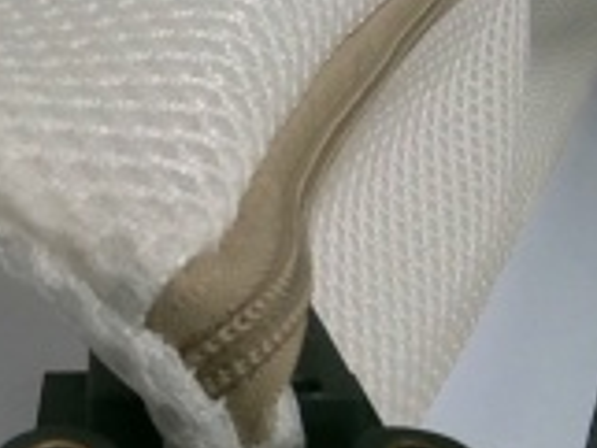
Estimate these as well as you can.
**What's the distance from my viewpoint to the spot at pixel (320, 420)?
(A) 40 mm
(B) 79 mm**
(B) 79 mm

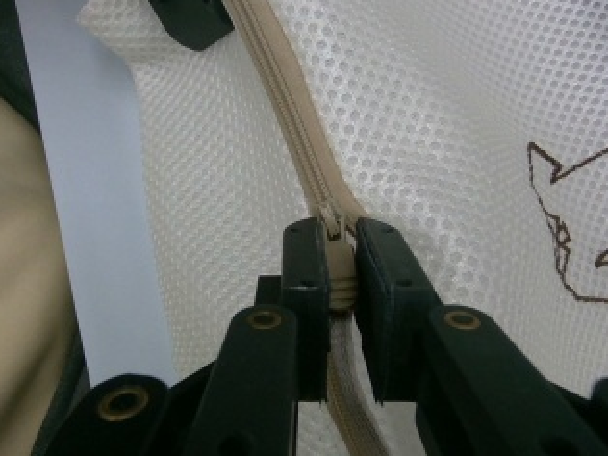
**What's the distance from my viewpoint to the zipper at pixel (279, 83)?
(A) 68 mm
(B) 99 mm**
(B) 99 mm

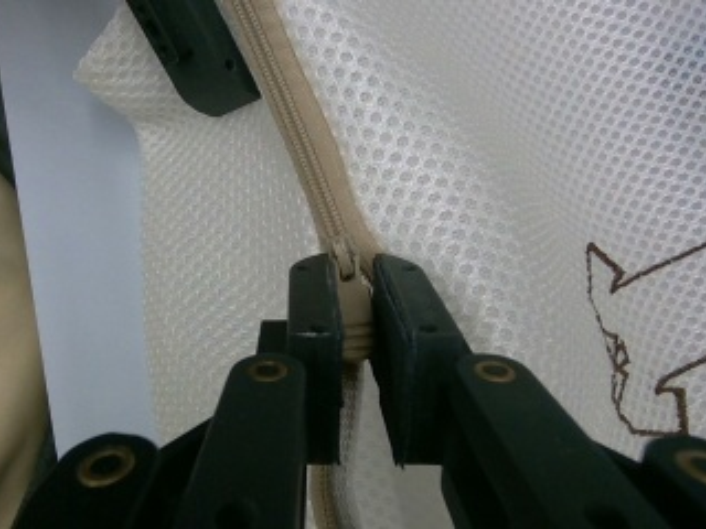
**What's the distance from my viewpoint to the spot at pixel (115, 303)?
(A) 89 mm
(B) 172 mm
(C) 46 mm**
(B) 172 mm

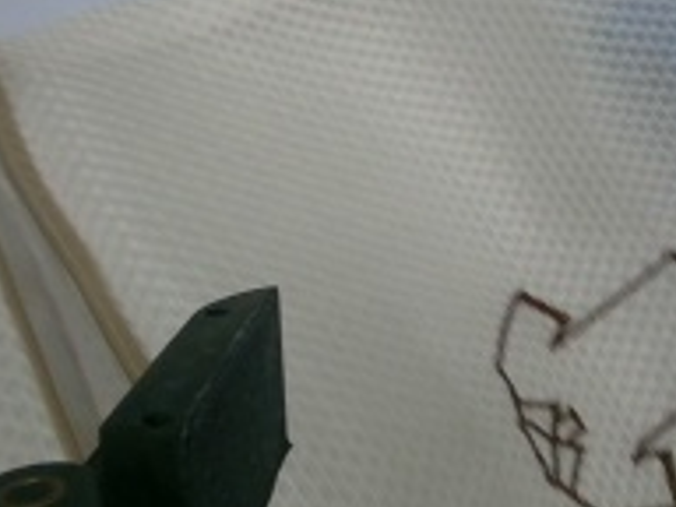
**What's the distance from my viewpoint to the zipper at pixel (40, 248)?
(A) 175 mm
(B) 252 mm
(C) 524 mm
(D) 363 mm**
(A) 175 mm

